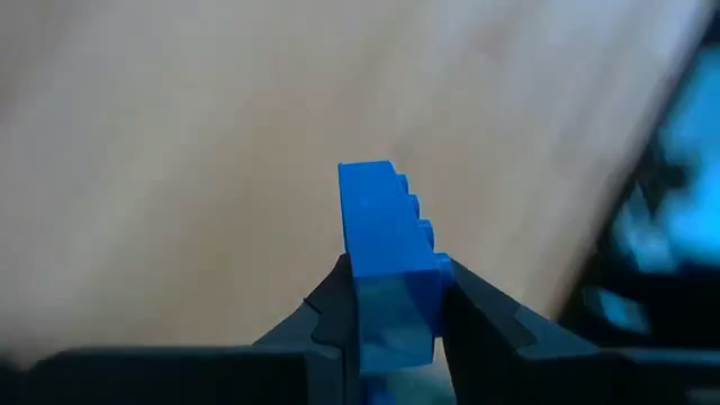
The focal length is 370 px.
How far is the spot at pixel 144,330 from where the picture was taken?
26.0 cm
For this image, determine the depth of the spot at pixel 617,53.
38.9 cm
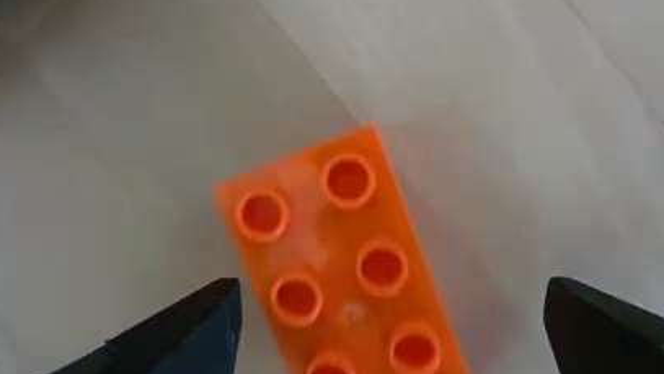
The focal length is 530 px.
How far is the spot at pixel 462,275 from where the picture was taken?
11.6 cm
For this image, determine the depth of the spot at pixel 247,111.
12.1 cm
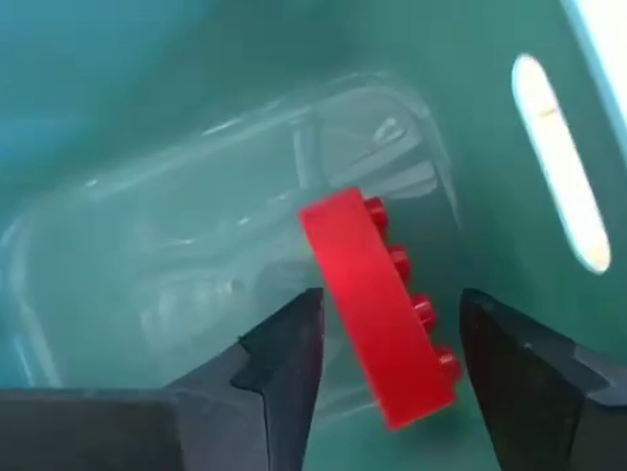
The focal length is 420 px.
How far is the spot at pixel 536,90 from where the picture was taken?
14.8 cm
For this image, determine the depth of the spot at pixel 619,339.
8.7 cm
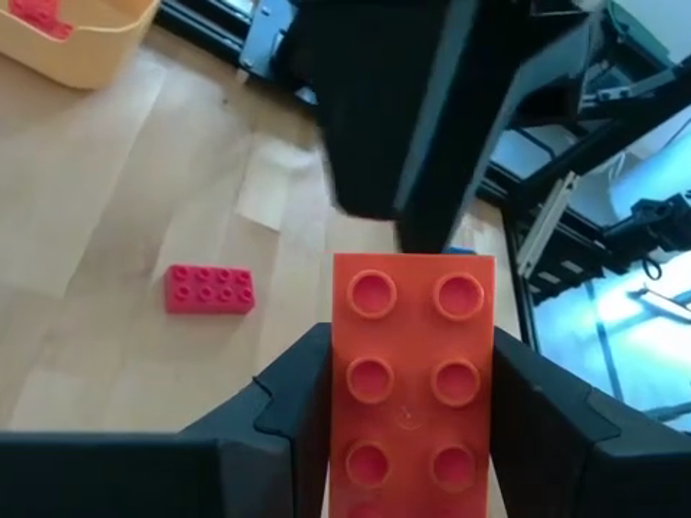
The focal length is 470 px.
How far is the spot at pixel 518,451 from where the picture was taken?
7.6 cm
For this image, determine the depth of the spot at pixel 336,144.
8.9 cm
